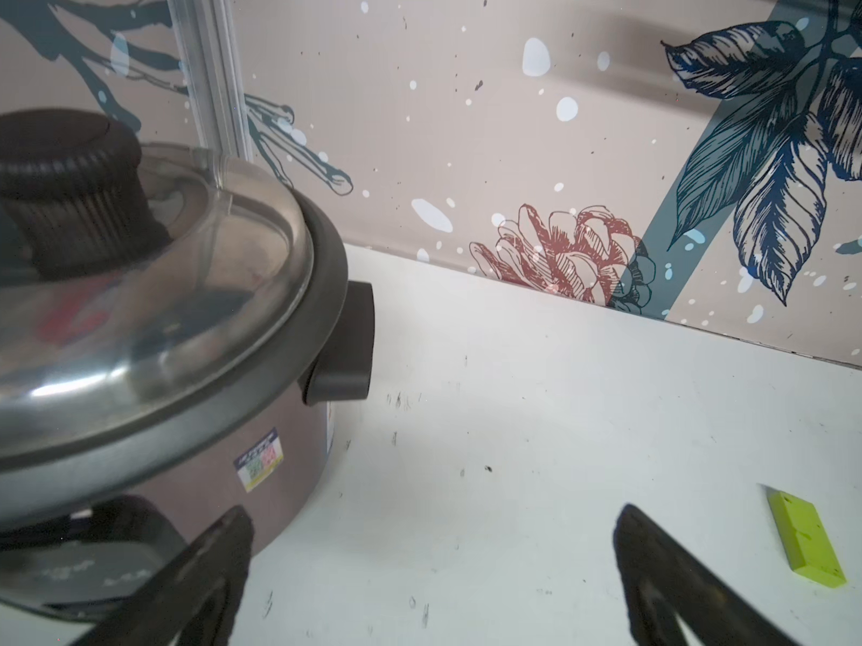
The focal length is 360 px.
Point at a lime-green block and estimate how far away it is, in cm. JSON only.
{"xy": [805, 540], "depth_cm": 29.8}
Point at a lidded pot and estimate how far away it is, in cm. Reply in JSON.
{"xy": [139, 358], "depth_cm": 11.2}
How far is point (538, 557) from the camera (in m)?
0.269
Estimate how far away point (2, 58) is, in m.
0.247
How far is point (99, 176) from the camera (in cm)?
12.7
